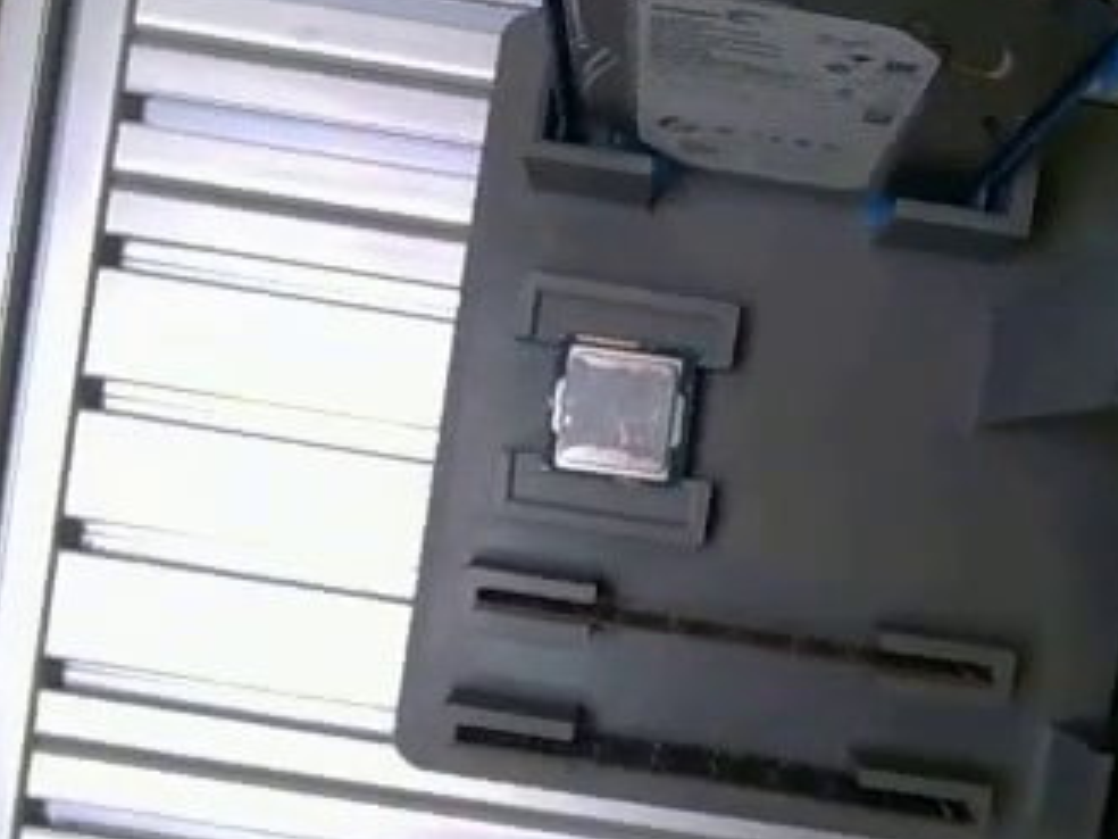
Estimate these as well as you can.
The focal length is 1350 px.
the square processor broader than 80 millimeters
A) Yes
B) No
B

